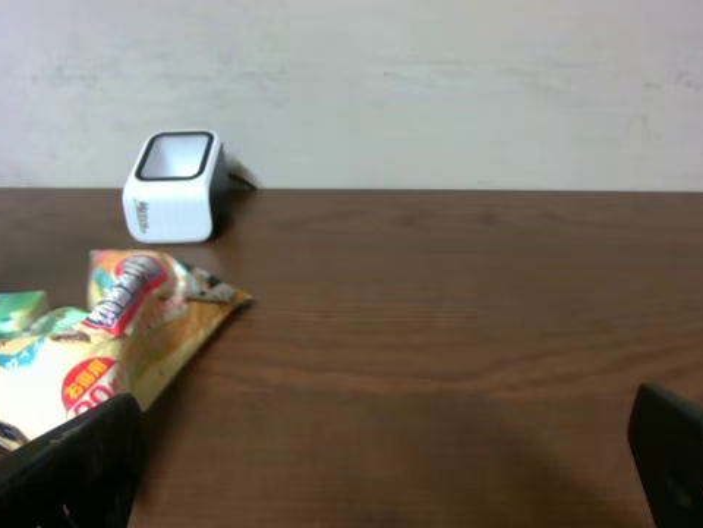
the depth at the point at (x=495, y=484)? [metres] Answer in JSON. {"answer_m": 0.257}
Please report the distance between the lens and the point at (x=267, y=415). [metres] Answer in JSON. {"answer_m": 0.309}
Give me the depth of the point at (x=538, y=421). [metres] Answer in JSON. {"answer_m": 0.290}
